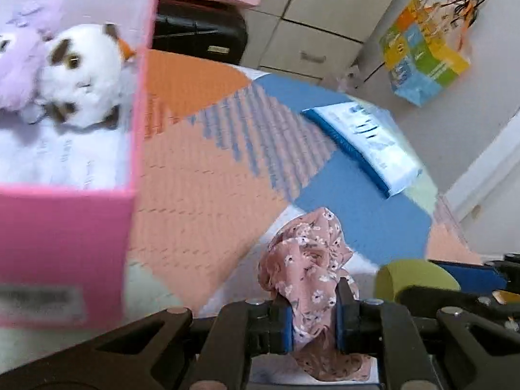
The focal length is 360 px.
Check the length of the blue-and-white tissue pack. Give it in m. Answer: roughly 0.119 metres
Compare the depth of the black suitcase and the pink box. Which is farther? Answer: the black suitcase
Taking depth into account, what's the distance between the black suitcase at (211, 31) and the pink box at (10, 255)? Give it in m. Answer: roughly 0.823 metres
